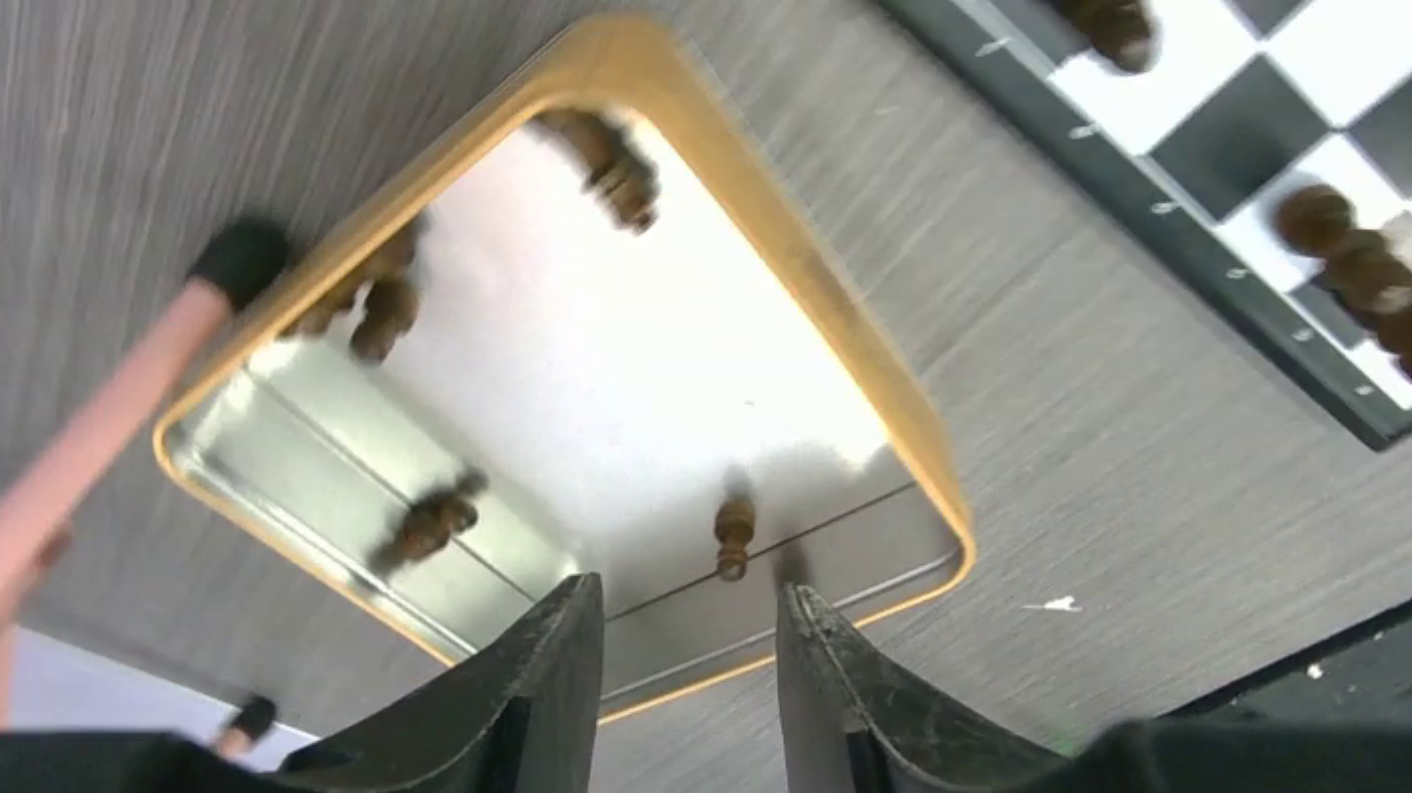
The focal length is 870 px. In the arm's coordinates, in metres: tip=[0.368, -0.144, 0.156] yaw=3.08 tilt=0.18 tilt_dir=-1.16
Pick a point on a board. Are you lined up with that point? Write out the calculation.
Board: pixel (1374, 99)
Spot straight below the gripper: (727, 244)
Error right in the image: about 0.151 m
Error up in the image: about 0.048 m
Image right, in the arm's axes = (cos(yaw), sin(yaw)) = (cos(3.08), sin(3.08)) = (-0.998, 0.062)
Image up, in the arm's axes = (-sin(yaw), cos(yaw)) = (-0.062, -0.998)
Move = error right * image right + error up * image up = 0.151 * (-0.998, 0.062) + 0.048 * (-0.062, -0.998) = (-0.154, -0.039) m
New position = tip + move = (0.368, -0.144) + (-0.154, -0.039) = (0.214, -0.183) m
Length of the move = sqrt((-0.154)^2 + (-0.039)^2) = 0.159 m
Lined up (within 0.02 m)? 0.159 >= 0.02, so no
